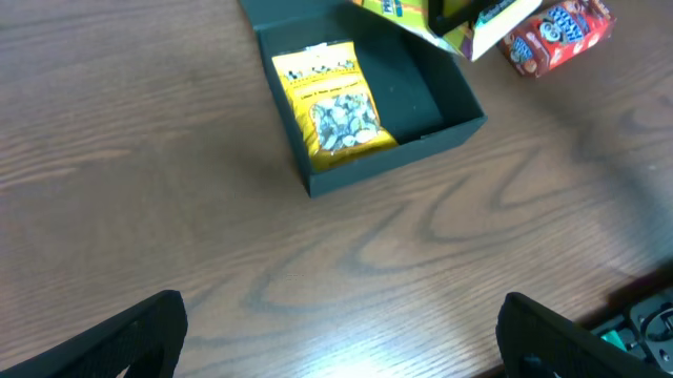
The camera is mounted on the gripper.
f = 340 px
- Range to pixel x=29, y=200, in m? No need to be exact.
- 0.38 m.
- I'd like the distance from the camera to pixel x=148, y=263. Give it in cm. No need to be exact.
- 37 cm.
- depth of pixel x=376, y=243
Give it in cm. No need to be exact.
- 39 cm.
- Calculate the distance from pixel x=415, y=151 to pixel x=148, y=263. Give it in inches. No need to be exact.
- 13 in.
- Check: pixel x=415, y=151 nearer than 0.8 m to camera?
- Yep.
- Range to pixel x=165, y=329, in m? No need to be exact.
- 0.09 m.
